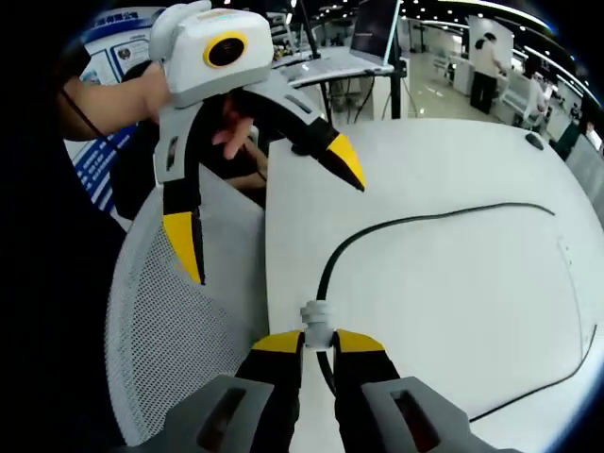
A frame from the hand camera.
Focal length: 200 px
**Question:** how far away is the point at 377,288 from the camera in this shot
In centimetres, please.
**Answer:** It's about 23.0 centimetres away.

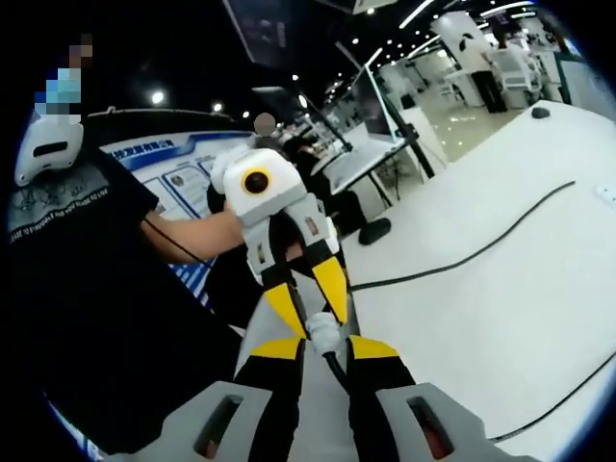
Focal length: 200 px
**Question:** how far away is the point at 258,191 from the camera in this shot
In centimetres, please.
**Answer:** It's about 17.3 centimetres away.

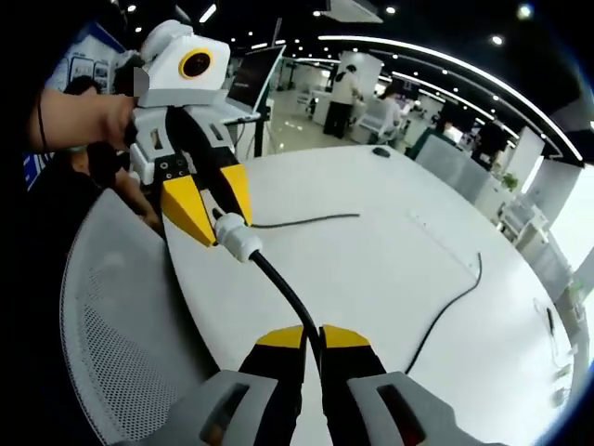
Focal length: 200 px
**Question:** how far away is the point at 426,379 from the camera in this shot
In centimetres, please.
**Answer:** It's about 20.7 centimetres away.

